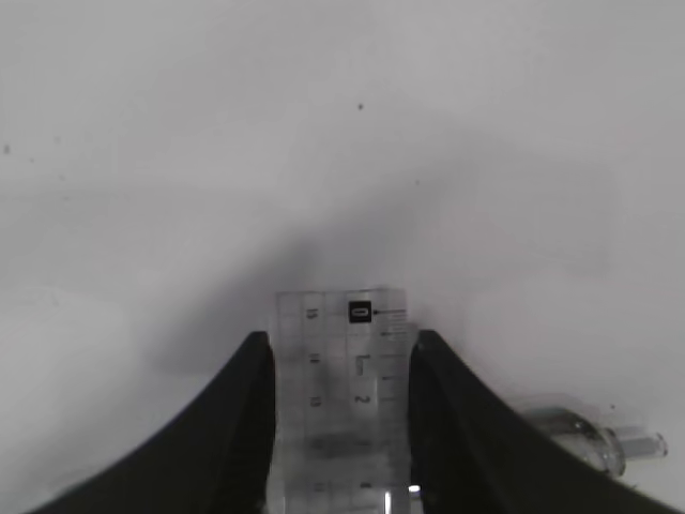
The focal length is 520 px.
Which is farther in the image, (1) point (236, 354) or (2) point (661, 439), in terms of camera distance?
(2) point (661, 439)

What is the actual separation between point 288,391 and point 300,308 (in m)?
0.020

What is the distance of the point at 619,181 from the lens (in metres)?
0.120

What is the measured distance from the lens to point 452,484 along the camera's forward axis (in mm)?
85

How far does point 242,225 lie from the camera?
12.1 cm

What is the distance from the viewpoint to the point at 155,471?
0.069m

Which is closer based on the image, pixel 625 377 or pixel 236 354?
pixel 236 354

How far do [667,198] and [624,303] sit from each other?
0.026m

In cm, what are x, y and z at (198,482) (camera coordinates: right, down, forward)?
(-1.8, 3.1, 6.6)

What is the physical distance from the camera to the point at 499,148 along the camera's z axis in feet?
0.390

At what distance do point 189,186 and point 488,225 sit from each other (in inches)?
2.72

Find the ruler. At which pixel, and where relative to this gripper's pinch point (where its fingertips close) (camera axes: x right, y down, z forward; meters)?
[344, 396], offset (0.001, 0.012, 0.003)

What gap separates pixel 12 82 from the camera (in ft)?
0.382

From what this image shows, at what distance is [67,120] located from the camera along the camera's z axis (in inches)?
4.63

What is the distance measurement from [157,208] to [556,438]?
10.6cm

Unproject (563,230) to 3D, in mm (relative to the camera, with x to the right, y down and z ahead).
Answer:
(50, -2, 122)

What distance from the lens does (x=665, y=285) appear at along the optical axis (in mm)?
124
